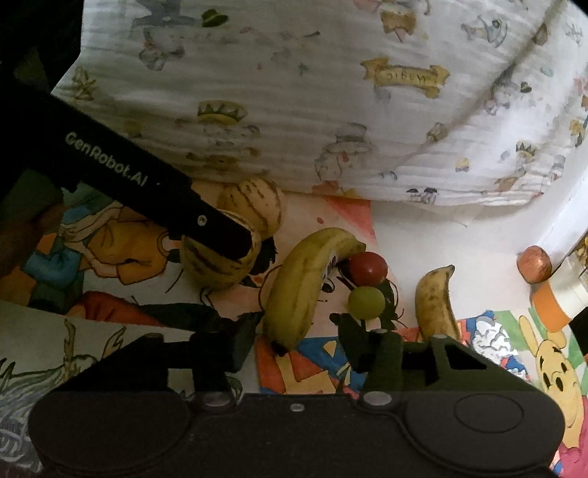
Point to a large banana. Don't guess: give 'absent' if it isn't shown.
(305, 283)
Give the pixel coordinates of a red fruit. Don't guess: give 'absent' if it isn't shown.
(368, 268)
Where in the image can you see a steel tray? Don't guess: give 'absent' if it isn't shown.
absent
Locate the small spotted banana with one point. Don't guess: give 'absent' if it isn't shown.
(435, 302)
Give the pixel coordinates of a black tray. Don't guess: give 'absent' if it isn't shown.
absent
